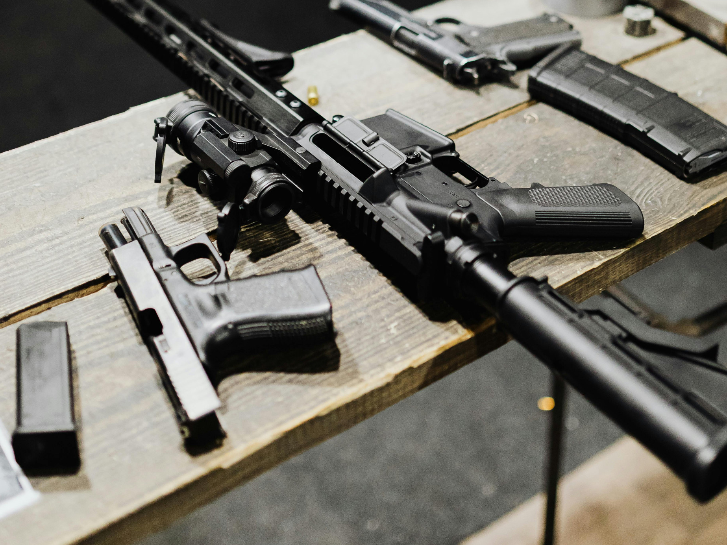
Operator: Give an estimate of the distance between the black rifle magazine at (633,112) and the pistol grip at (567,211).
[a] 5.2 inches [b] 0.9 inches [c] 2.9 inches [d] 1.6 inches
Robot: a
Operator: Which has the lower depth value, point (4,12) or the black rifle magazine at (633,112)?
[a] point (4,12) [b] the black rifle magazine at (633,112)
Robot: b
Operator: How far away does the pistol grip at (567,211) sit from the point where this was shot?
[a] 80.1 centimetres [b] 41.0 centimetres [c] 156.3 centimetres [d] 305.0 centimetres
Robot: a
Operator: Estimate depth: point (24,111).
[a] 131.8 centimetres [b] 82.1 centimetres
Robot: a
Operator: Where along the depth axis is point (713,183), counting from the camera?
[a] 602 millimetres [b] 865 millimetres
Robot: b
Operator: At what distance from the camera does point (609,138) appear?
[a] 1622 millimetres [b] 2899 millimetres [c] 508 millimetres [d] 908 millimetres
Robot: d
